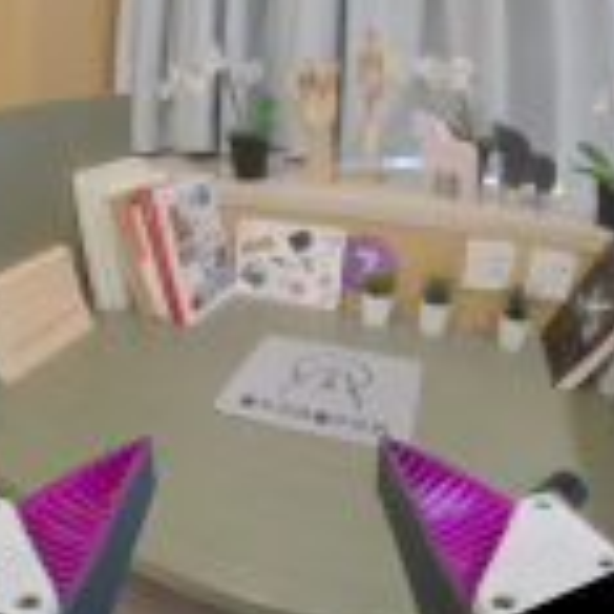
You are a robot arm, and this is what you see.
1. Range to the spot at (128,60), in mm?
Looks like 1058 millimeters.
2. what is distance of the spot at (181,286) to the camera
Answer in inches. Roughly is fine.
Maybe 29 inches.
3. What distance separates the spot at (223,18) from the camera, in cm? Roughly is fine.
Around 101 centimeters.
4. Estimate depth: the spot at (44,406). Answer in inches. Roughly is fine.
The spot at (44,406) sits about 22 inches away.
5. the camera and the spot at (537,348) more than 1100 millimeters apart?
No.
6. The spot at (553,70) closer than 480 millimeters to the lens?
No.
